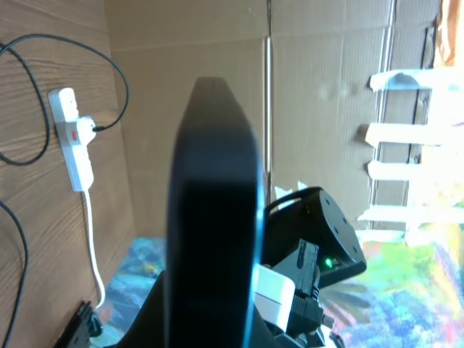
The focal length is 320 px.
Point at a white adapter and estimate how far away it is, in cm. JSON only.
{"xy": [74, 126], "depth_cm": 58.0}
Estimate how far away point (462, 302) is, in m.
1.03
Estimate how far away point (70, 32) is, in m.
0.66
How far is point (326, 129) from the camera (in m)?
0.90
